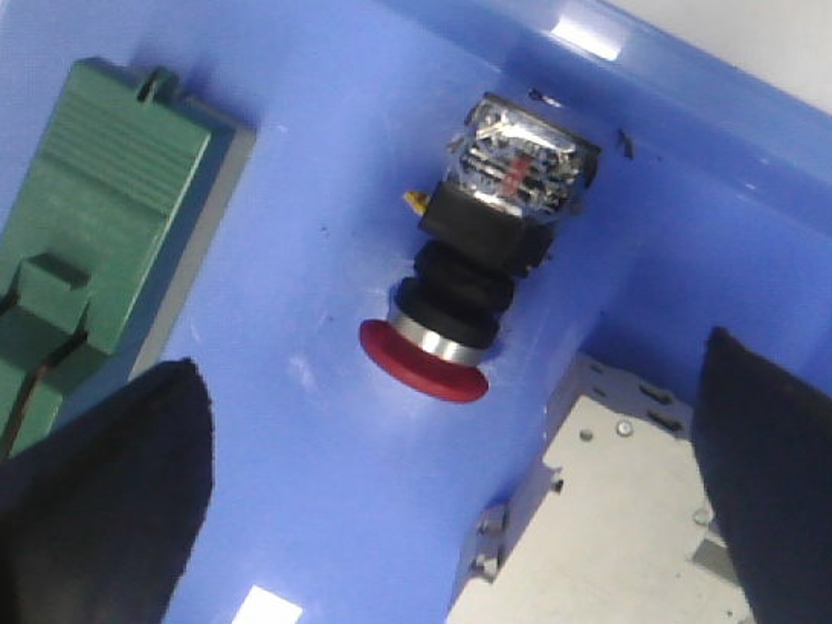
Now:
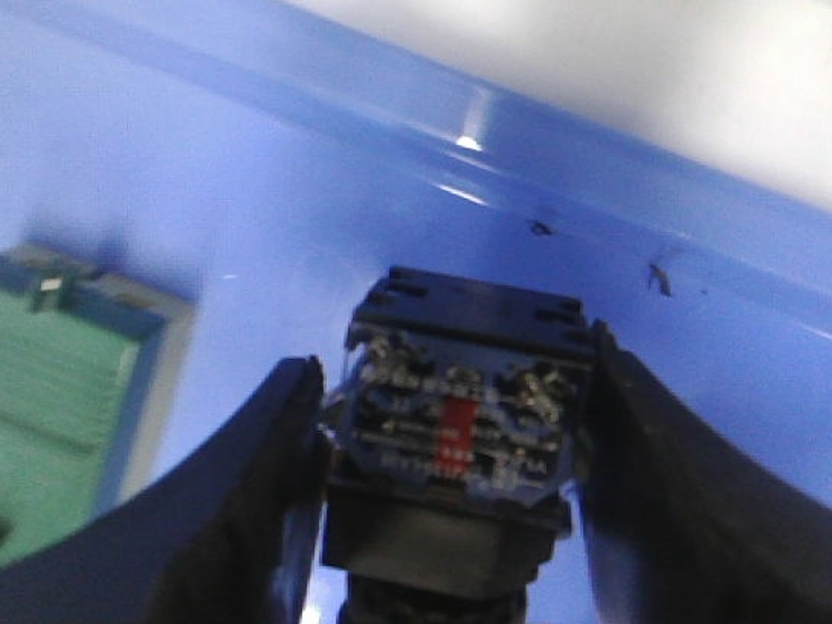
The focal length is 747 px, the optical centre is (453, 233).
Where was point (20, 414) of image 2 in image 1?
[114, 182]
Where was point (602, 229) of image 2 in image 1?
[586, 100]
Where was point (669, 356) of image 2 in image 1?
[629, 215]
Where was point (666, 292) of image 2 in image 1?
[629, 155]
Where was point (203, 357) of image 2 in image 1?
[255, 178]
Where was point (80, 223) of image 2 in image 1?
[173, 57]
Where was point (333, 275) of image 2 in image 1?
[368, 121]
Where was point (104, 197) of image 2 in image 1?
[196, 37]
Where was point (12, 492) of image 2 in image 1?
[98, 245]
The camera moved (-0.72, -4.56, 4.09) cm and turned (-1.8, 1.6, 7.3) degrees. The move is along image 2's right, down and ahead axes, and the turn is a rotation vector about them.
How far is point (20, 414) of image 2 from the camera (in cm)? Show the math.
Match in image 1: (114, 182)
Lens distortion: small
Without the rotation = (114, 182) rotated by (1.8, -1.6, -7.3) degrees = (83, 203)
Parallax in y = 203 - 414 = -211 px
Pixels from centre = 203 - 233 = -30 px
Depth = (focal length * move down - pixels from centre * move ahead) / parallax = (747 * (-4.56) - (-30) * 4.09) / (-211) = (-3406.32 - (-122.7)) / (-211) = -3283.62 / (-211) = 15.6 cm
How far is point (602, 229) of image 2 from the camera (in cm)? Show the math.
Match in image 1: (586, 100)
Lens distortion: small
Without the rotation = (586, 100) rotated by (1.8, -1.6, -7.3) degrees = (546, 62)
Parallax in y = 62 - 229 = -167 px
Pixels from centre = 62 - 233 = -171 px
Depth = (focal length * move down - pixels from centre * move ahead) / parallax = (747 * (-4.56) - (-171) * 4.09) / (-167) = (-3406.32 - (-699.39)) / (-167) = -2706.93 / (-167) = 16.2 cm
